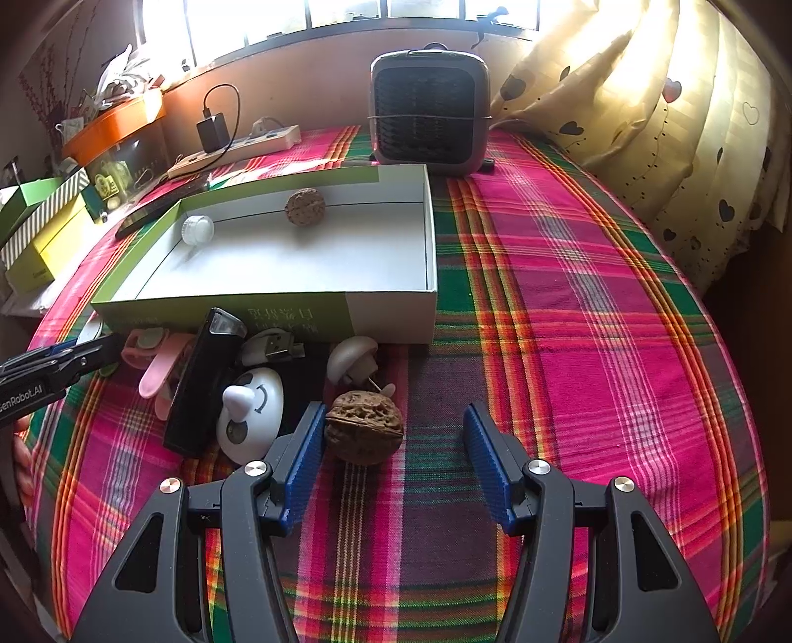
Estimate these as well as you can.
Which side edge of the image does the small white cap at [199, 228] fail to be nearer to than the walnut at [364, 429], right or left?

right

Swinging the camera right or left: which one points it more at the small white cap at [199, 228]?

left

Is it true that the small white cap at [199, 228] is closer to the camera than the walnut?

no

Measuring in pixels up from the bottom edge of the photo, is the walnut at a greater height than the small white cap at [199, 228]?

no

